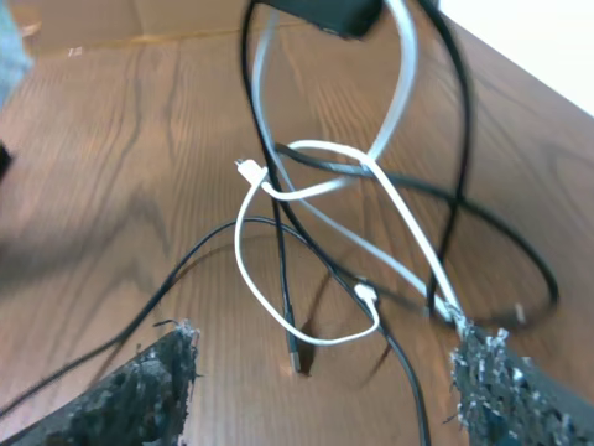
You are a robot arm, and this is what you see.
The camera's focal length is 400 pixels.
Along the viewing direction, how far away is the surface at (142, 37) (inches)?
about 31.1 in
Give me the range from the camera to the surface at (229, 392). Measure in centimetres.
about 27.8 cm
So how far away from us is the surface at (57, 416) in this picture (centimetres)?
about 6.4 cm
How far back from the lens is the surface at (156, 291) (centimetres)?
about 34.4 cm
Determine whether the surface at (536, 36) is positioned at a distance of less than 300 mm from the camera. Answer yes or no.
no
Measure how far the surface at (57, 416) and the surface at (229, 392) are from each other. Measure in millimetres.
about 230 mm
